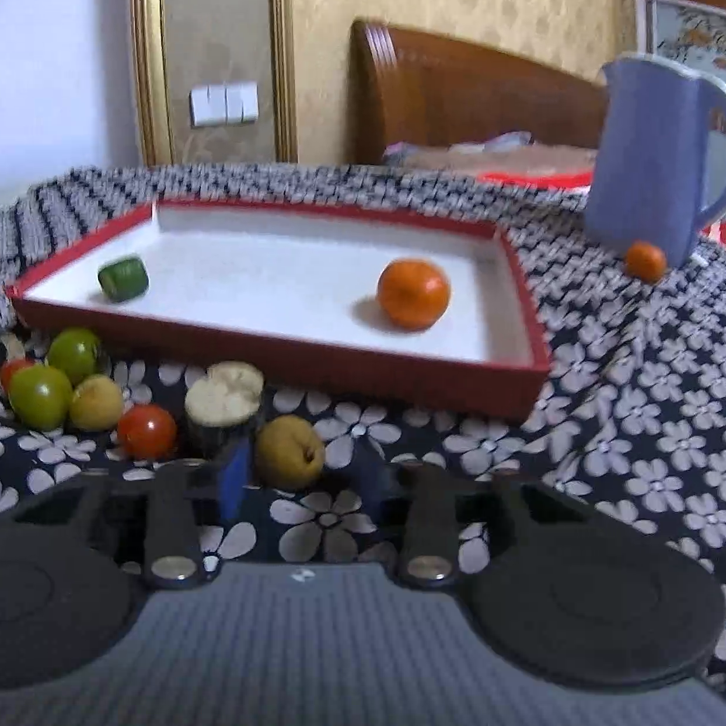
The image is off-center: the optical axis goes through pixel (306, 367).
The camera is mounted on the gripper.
pos of the blue jug relative to cam, x right, y down, z forward, in centimetres
Answer:
(37.5, -17.3, 33.1)
